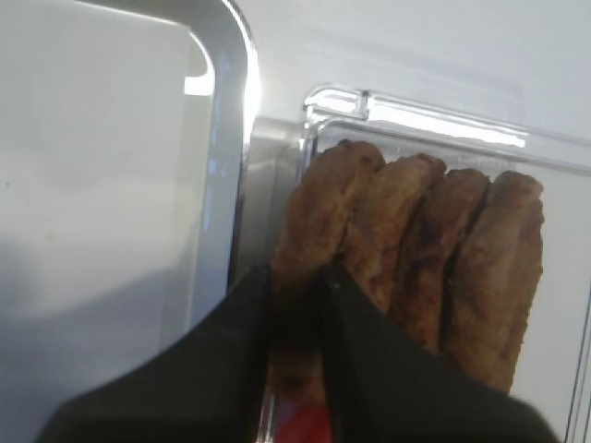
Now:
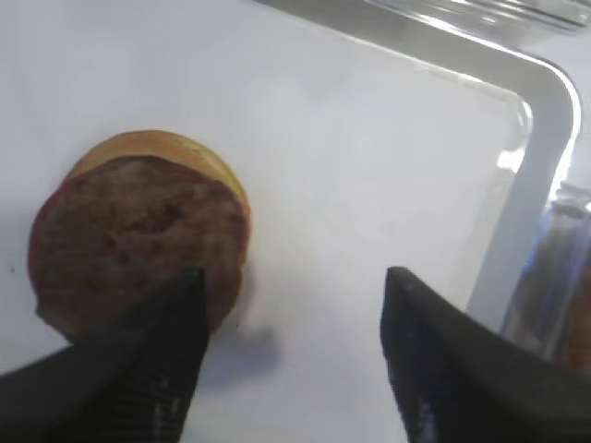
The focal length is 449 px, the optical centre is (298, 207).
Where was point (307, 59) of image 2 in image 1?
out of view
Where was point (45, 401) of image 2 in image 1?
on the gripper
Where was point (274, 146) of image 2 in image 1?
out of view
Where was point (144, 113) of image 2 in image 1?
out of view
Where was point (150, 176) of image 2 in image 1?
out of view
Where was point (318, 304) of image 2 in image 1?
out of view
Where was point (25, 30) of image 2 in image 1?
out of view
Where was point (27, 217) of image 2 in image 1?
out of view
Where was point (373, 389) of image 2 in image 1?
out of view
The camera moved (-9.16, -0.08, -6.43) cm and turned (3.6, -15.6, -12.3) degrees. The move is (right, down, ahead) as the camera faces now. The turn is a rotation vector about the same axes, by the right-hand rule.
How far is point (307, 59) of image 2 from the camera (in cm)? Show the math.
Match in image 1: out of view, so can't triangulate
Depth ≈ 22.9 cm
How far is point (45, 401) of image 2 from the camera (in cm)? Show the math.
Match in image 1: it moves with the camera, so can't triangulate
Depth ≈ 5.6 cm
